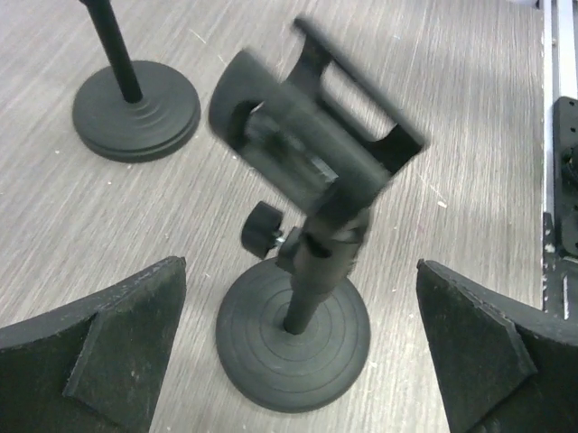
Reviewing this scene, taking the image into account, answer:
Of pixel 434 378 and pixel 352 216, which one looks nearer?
pixel 352 216

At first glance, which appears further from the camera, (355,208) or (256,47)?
(256,47)

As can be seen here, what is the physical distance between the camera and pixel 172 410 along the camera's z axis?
10.26 inches

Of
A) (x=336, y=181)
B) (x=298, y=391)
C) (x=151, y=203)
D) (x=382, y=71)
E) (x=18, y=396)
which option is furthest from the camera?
(x=382, y=71)

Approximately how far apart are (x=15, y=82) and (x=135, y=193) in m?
0.174

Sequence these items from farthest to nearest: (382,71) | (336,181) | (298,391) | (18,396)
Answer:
1. (382,71)
2. (298,391)
3. (336,181)
4. (18,396)

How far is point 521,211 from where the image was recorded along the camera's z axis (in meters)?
0.355

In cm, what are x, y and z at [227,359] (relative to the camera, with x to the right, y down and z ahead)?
(-4.2, 9.9, 26.9)

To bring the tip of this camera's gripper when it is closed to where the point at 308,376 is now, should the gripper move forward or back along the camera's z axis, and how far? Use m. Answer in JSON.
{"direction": "forward", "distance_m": 0.118}

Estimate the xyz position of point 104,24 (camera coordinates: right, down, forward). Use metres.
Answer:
(-0.129, -0.135, 0.279)

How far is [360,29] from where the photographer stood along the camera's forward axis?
45.5 cm

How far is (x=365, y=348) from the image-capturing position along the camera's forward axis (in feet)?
0.929

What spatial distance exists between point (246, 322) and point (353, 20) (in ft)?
1.230

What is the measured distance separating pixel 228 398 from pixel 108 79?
0.295 m

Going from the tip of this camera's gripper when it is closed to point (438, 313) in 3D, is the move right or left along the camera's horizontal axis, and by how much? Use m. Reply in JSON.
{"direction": "right", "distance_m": 0.043}

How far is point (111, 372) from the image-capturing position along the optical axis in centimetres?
9.4

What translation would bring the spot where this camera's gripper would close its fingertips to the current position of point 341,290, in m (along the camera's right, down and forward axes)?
(0.036, 0.038, 0.150)

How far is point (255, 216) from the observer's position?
16.9 cm

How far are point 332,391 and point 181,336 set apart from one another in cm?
11.4

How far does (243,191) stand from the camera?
1.123ft

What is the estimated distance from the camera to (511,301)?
9.6 cm

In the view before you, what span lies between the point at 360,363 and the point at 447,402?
0.171 meters

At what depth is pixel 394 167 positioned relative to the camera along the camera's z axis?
0.110m

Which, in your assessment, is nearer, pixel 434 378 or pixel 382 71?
pixel 434 378

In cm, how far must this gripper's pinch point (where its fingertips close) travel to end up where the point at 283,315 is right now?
14.3

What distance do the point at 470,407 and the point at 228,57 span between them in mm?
401

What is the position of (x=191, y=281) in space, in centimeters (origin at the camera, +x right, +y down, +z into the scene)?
(-7.4, 5.0, 30.2)
